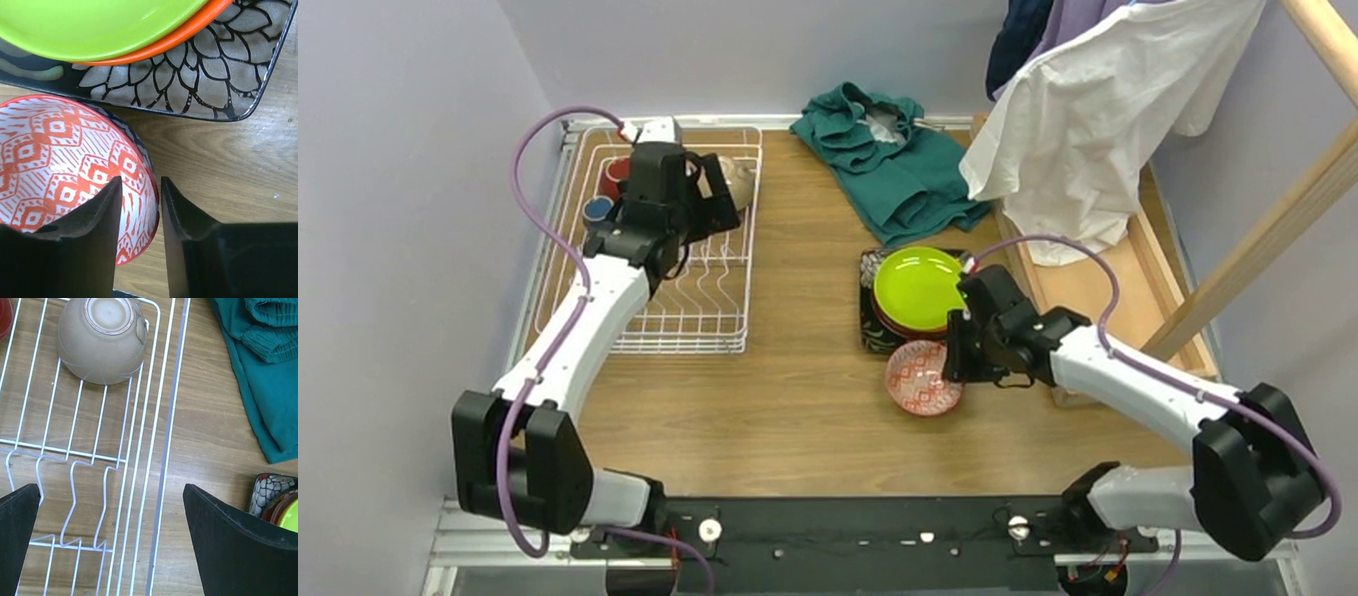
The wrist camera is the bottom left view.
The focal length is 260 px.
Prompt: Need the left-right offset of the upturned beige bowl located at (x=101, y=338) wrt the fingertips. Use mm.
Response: left 14 millimeters

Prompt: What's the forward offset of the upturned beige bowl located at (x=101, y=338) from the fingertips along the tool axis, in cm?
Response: 18 centimeters

